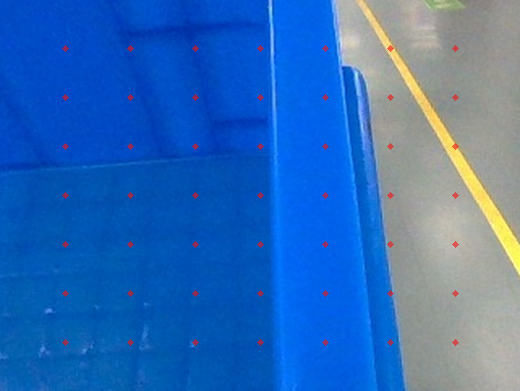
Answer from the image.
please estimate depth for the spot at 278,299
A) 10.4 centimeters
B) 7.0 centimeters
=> A)
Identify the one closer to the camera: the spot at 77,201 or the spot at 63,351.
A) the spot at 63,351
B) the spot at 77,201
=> A)
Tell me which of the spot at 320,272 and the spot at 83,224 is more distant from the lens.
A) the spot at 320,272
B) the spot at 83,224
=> B)
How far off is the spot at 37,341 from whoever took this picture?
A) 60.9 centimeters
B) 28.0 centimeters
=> B)
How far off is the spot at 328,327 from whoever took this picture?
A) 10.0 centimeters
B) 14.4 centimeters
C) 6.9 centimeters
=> A)
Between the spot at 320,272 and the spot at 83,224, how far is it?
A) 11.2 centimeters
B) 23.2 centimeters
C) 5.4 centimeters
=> B)
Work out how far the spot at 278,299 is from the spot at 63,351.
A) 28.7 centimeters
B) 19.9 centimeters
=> B)
